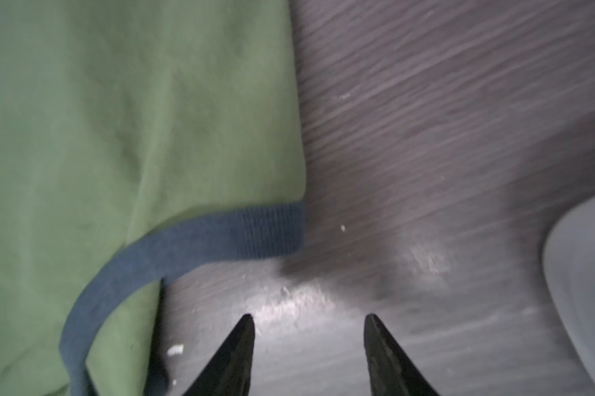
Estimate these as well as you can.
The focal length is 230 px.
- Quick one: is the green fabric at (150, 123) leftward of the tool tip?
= yes
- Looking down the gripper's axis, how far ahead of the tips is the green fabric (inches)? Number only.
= 1.4
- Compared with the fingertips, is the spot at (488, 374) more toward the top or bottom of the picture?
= bottom
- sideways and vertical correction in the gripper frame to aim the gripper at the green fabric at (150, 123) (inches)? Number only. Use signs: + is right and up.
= (-2.6, 2.7)
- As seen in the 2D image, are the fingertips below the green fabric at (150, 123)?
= yes
